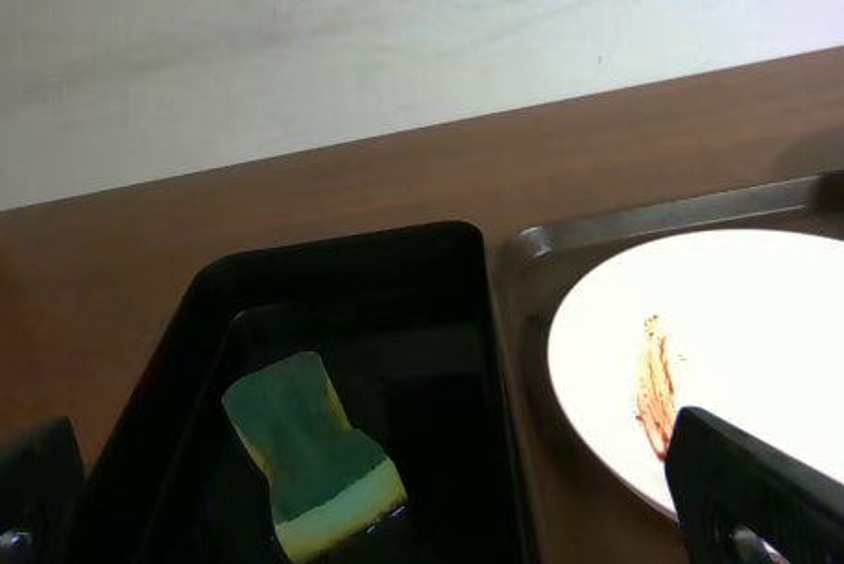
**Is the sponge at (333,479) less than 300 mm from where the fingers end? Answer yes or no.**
yes

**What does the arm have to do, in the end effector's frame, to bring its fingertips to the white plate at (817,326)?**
214 mm right; 96 mm down; 170 mm forward

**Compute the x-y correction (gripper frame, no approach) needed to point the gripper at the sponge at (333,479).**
18 mm left; 131 mm down

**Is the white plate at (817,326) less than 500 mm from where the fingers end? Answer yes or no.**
yes

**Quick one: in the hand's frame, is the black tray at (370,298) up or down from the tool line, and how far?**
140 mm down

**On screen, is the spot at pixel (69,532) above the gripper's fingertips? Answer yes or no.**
no

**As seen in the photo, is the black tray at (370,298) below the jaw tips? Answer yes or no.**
no

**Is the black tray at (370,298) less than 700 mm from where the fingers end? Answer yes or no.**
yes

